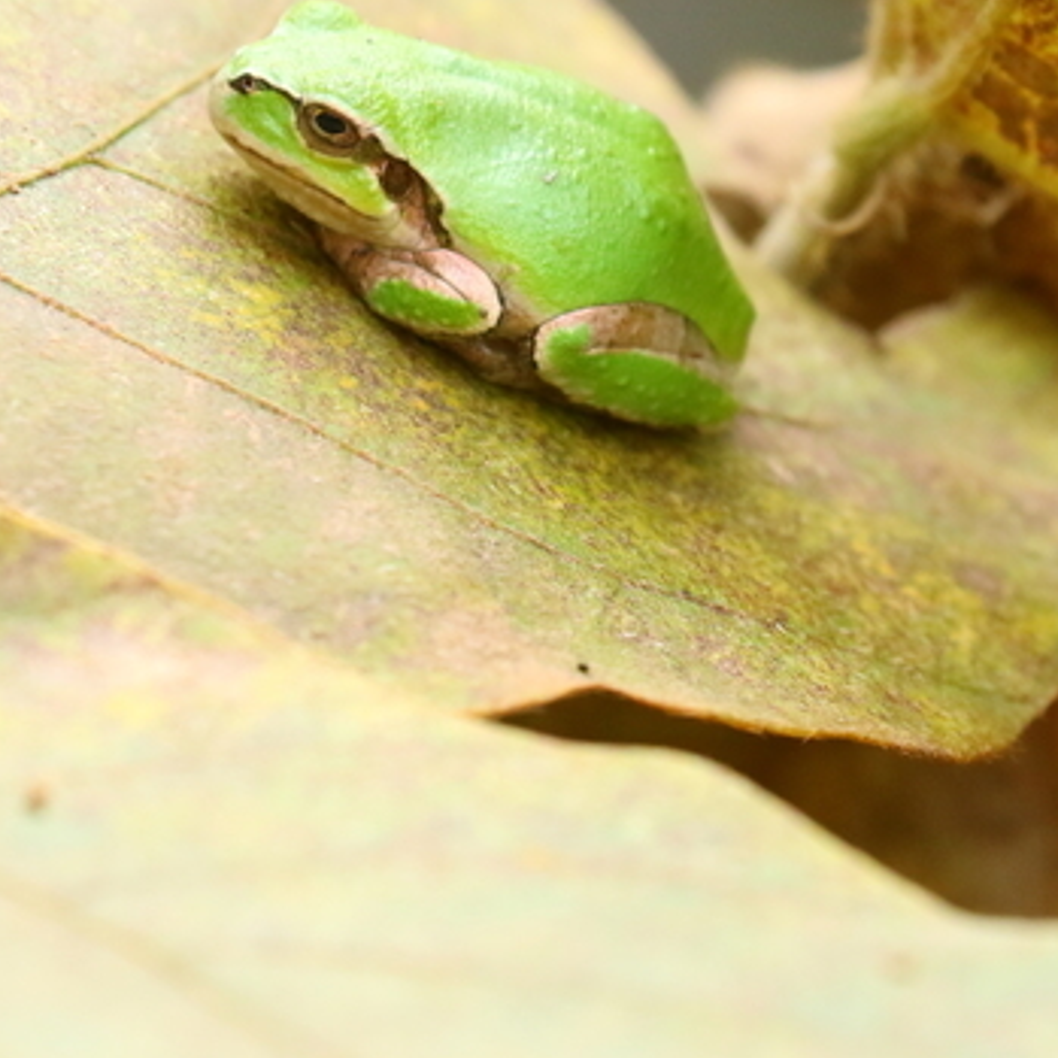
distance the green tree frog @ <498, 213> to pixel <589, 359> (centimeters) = 2
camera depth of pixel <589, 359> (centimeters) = 16
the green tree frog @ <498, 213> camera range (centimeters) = 18
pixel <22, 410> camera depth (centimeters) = 14
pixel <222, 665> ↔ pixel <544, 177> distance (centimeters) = 6
